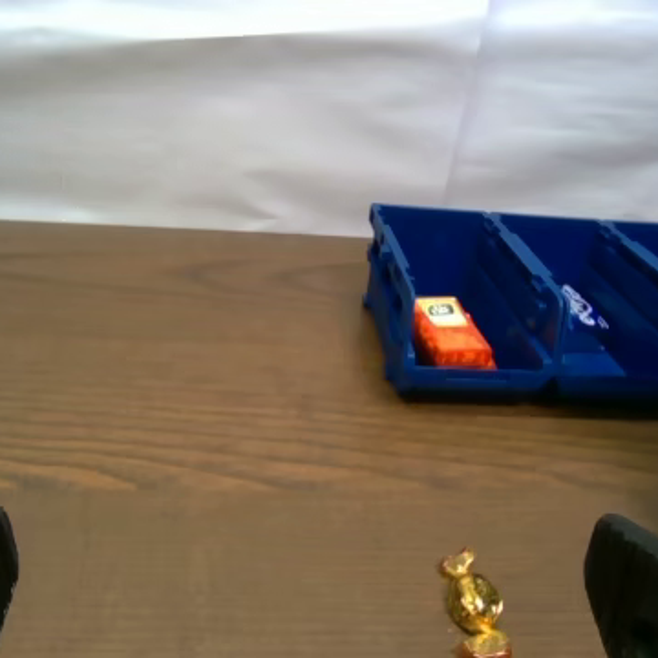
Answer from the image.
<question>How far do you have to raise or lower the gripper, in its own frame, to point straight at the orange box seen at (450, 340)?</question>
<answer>Down by 10.2 centimetres</answer>
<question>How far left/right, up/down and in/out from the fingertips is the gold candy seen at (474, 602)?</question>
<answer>Right by 7.6 centimetres, down by 15.4 centimetres and forward by 11.8 centimetres</answer>
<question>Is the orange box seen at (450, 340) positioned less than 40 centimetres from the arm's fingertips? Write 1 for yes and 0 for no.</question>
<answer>1</answer>
